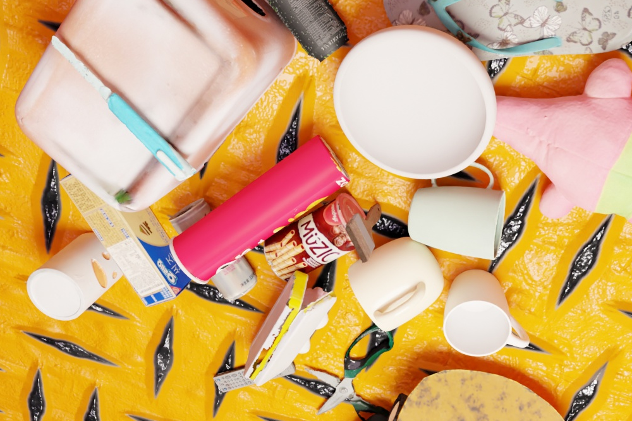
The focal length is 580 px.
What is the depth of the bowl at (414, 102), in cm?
63.2
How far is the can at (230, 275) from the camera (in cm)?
77.5
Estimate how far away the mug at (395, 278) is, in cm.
71.6
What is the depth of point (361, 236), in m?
0.671
